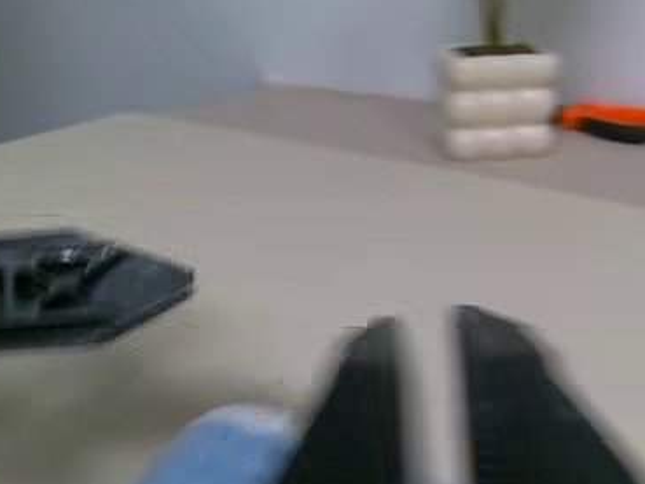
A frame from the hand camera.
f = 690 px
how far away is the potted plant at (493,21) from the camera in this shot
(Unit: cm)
Roughly 56.7 cm from the viewpoint.
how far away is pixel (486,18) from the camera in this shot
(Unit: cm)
Roughly 56.9 cm from the viewpoint.
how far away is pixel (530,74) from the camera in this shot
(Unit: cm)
Roughly 54.3 cm from the viewpoint.
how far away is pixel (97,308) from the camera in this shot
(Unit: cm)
Roughly 15.6 cm from the viewpoint.
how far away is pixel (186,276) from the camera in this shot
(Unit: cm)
Roughly 16.3 cm from the viewpoint.
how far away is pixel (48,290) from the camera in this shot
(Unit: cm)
Roughly 15.7 cm from the viewpoint.
